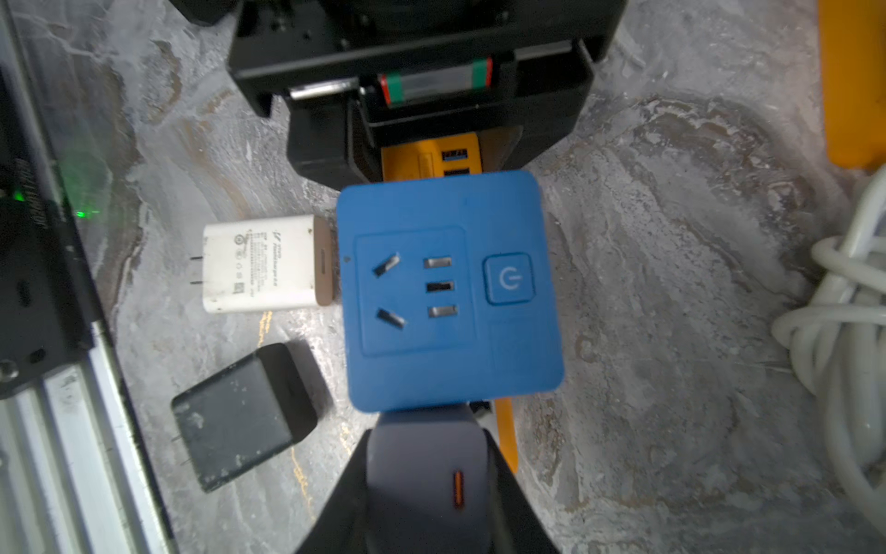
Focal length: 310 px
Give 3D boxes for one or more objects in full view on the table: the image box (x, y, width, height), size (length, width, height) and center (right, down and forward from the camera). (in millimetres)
- black charger: [172, 343, 146, 149]; [53, 45, 28]; [-98, 63, 157] mm
- white charger: [202, 215, 132, 98]; [61, 42, 27]; [-90, -5, 163] mm

